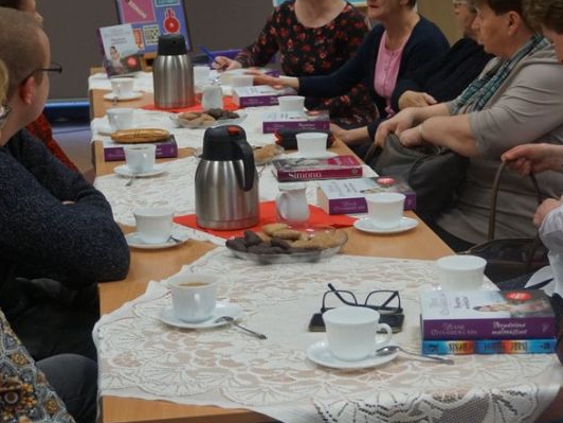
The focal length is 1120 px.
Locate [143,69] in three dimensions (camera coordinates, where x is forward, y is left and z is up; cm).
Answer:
(522, 64, 66)

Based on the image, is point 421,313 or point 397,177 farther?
point 397,177

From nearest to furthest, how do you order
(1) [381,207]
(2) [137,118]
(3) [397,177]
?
(1) [381,207], (3) [397,177], (2) [137,118]

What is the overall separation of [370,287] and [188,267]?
14.6 inches

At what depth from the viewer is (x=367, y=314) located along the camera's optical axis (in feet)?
5.37

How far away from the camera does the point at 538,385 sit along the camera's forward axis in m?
1.53

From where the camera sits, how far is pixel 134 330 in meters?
1.79

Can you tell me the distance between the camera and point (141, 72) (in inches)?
202

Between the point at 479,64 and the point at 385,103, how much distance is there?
843 mm

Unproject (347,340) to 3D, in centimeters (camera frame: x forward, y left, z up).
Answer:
(160, -9, -19)

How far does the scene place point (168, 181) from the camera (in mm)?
2877

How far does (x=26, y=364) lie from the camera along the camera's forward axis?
1.31 m

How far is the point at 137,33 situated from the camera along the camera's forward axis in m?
5.52

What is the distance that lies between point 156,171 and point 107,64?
2108 mm

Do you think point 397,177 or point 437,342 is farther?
point 397,177

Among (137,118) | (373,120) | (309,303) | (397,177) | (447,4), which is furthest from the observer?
(447,4)

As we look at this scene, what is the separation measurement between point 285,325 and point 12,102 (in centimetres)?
79

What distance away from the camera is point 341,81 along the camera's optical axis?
475 centimetres

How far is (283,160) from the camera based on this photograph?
9.62 ft

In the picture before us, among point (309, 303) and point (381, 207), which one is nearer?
point (309, 303)

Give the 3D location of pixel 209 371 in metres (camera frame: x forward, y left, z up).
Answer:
(1.61, 0.10, -0.23)

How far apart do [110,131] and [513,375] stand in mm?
2272

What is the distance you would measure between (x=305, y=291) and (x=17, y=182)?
60 cm
